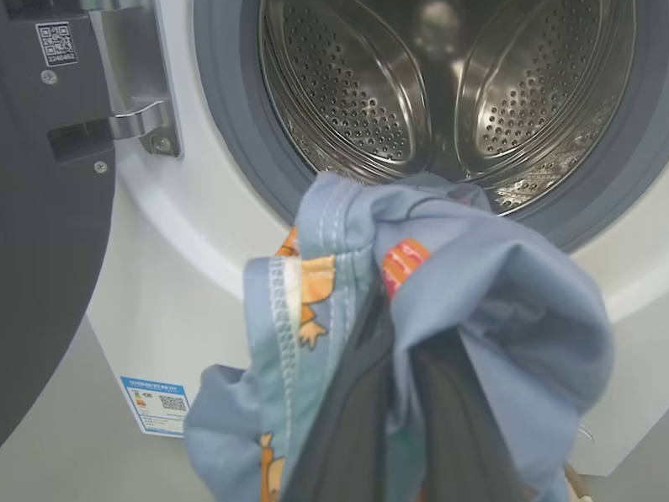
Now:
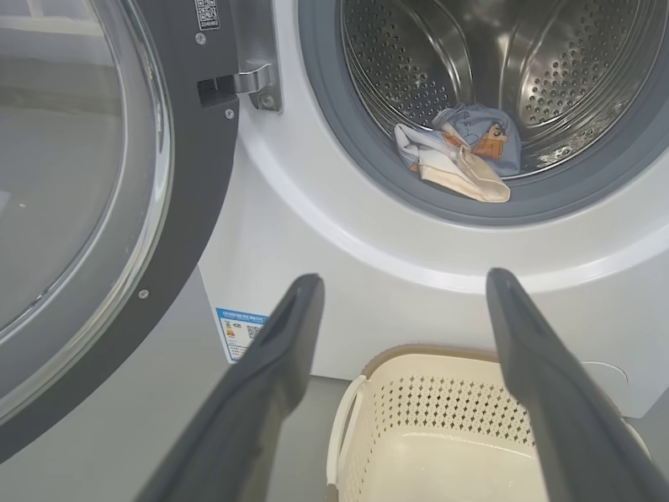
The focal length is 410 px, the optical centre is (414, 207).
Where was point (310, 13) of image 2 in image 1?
[208, 41]
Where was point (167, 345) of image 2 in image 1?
[71, 411]
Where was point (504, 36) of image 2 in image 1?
[458, 62]
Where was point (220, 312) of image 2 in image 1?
[126, 382]
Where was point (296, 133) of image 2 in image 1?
[201, 180]
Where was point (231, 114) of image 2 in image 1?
[103, 166]
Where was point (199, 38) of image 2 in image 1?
[47, 76]
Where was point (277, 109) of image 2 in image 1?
[175, 153]
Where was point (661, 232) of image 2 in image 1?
[629, 292]
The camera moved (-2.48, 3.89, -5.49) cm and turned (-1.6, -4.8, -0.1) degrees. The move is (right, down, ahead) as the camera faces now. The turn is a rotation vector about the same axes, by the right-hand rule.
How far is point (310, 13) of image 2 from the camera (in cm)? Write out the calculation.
Same point in image 1: (208, 41)
Lens distortion: small
Corrected for the turn = (208, 41) rotated by (1.6, 4.8, 0.1) degrees = (248, 34)
Shift in x = 248 - 310 = -62 px
Pixels from centre = 248 - 414 = -166 px
Depth = (focal length · move right - pixels from centre · move ahead) / shift = (410 · (-2.48) - (-166) · (-5.49)) / (-62) = (-1016.8 - 911.34) / (-62) = -1928.14 / (-62) = 31.1 cm
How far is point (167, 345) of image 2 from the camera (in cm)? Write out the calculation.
Same point in image 1: (71, 411)
Lens distortion: too large to triangulate
Depth by eye ≈ 58.8 cm
